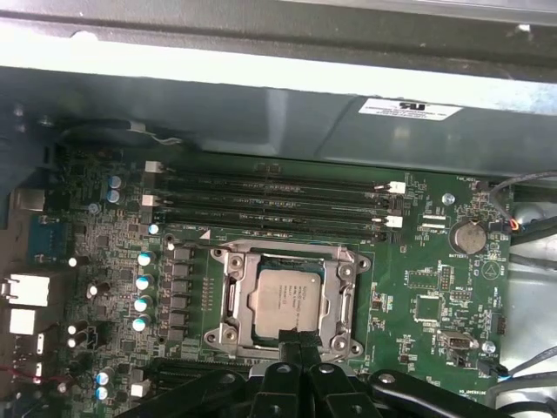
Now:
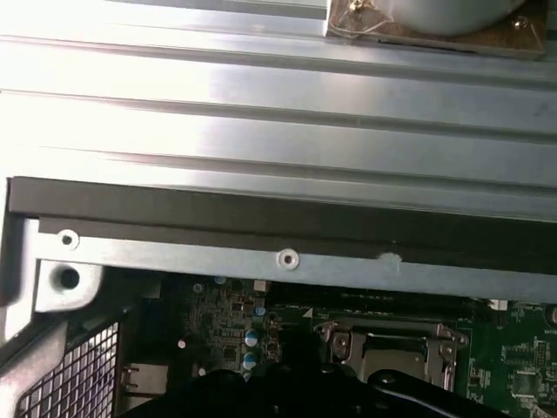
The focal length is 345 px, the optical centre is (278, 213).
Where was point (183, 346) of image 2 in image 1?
[74, 264]
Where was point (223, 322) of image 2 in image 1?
[120, 244]
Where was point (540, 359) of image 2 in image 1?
[443, 283]
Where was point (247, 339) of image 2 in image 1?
[140, 257]
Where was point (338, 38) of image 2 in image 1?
out of view
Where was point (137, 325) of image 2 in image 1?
[24, 240]
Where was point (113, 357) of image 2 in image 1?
out of view
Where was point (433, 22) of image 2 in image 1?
out of view
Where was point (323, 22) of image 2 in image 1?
out of view
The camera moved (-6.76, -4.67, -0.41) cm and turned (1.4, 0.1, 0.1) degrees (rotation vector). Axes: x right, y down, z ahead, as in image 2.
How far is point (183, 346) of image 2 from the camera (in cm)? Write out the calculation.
Match in image 1: (74, 264)
Lens distortion: small
With the camera's turn undone = (74, 264) rotated by (-1.4, -0.1, -0.1) degrees = (72, 273)
Disparity in x = 72 - 183 = -111 px
Pixels from centre = 72 - 278 = -206 px
Depth = (focal length · move right - pixels from centre · move ahead) / disparity = (345 · (-6.76) - (-206) · (-0.41)) / (-111) = (-2332.2 - 84.46) / (-111) = -2416.66 / (-111) = 21.8 cm
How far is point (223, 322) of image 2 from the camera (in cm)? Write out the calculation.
Match in image 1: (120, 244)
Lens distortion: small
With the camera's turn undone = (120, 244) rotated by (-1.4, -0.1, -0.1) degrees = (119, 253)
Disparity in x = 119 - 223 = -104 px
Pixels from centre = 119 - 278 = -159 px
Depth = (focal length · move right - pixels from centre · move ahead) / disparity = (345 · (-6.76) - (-159) · (-0.41)) / (-104) = (-2332.2 - 65.19) / (-104) = -2397.39 / (-104) = 23.1 cm
